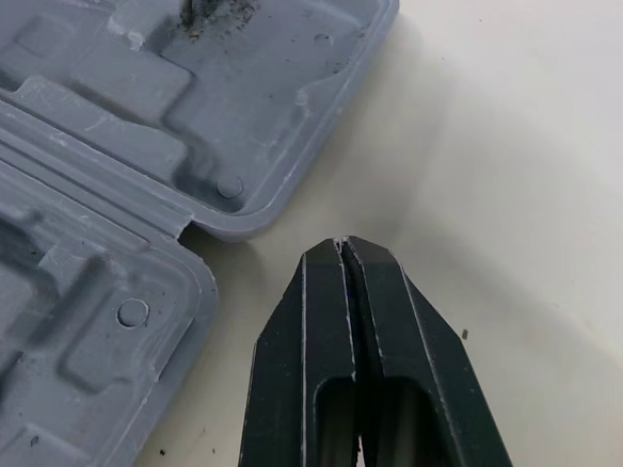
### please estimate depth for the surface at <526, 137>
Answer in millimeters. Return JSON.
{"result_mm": 154}

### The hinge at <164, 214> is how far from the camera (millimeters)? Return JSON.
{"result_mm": 106}

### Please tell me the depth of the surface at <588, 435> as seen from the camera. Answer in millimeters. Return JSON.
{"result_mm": 118}

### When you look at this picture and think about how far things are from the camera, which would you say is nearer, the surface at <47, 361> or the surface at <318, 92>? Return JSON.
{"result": "surface at <47, 361>"}

